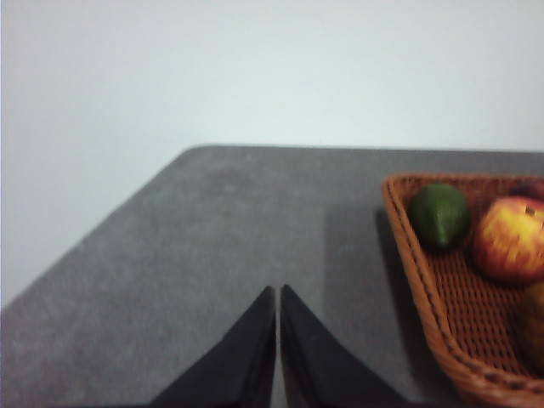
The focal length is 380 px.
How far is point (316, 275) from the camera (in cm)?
36.9
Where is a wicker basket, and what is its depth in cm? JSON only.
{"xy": [443, 314], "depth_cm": 23.4}
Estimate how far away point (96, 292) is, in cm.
35.0
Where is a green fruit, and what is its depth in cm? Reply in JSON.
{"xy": [439, 215], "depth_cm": 36.7}
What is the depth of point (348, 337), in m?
0.299
